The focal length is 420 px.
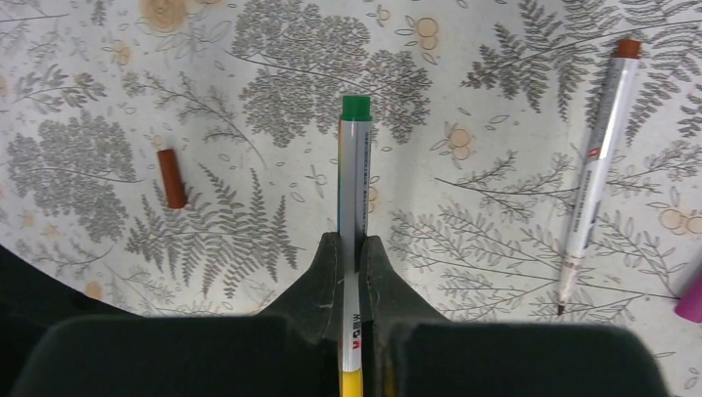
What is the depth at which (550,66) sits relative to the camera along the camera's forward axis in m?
0.20

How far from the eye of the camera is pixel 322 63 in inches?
9.57

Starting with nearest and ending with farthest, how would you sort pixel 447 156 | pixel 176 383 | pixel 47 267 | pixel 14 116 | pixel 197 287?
pixel 176 383, pixel 447 156, pixel 197 287, pixel 14 116, pixel 47 267

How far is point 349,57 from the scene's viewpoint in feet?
0.78

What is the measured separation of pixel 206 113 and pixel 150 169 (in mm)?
68

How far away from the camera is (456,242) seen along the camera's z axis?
235 mm

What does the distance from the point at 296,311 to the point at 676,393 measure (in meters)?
0.23

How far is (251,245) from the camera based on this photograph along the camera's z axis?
290mm

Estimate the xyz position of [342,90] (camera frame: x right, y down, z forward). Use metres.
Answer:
(-0.005, -0.062, 0.242)

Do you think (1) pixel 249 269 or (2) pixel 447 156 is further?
(1) pixel 249 269

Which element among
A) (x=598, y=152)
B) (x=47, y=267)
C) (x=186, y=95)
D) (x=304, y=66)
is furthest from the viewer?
(x=47, y=267)

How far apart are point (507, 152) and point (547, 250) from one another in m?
0.06

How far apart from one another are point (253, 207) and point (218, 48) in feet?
0.34

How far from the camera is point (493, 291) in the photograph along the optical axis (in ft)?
0.76

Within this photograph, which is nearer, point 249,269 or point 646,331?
point 646,331

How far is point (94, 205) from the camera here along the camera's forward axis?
34.3cm

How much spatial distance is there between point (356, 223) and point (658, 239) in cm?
15.6

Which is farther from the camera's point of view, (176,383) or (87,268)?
(87,268)

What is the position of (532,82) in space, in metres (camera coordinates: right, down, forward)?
(0.088, -0.057, 0.204)

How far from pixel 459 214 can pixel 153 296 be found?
25.1cm

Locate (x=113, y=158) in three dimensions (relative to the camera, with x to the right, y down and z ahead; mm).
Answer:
(-182, -30, 323)

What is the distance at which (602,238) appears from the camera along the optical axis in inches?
8.12

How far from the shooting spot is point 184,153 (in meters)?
0.29
